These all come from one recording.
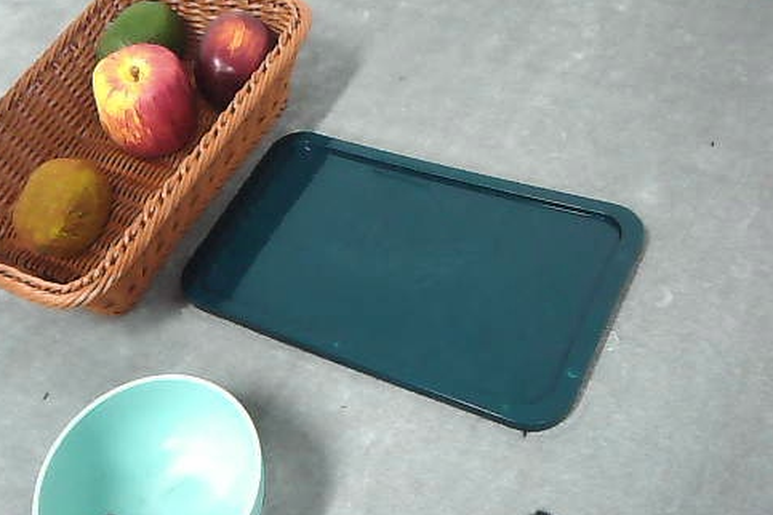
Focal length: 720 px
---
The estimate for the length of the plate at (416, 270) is 27cm.
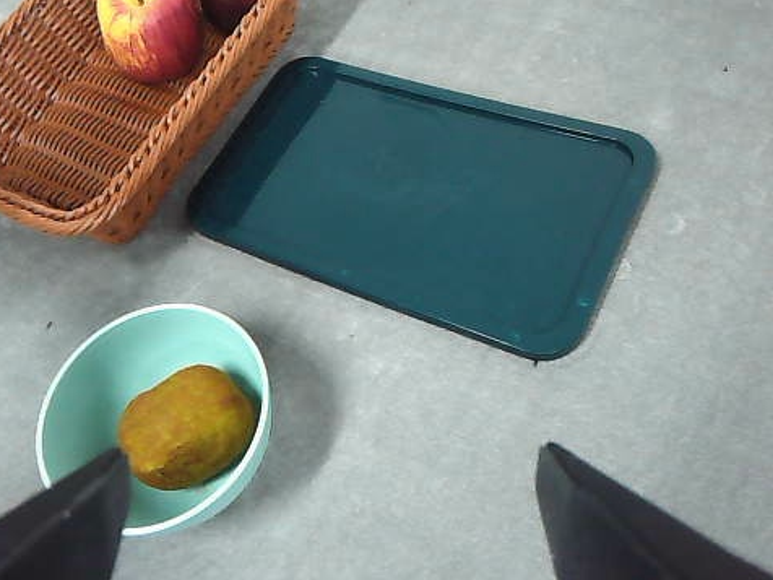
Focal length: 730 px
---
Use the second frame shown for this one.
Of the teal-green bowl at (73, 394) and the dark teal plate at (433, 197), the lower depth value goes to the teal-green bowl.
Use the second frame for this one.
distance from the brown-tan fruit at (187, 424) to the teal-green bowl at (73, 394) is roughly 7cm
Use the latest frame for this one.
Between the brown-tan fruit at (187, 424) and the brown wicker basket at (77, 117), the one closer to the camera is the brown-tan fruit.
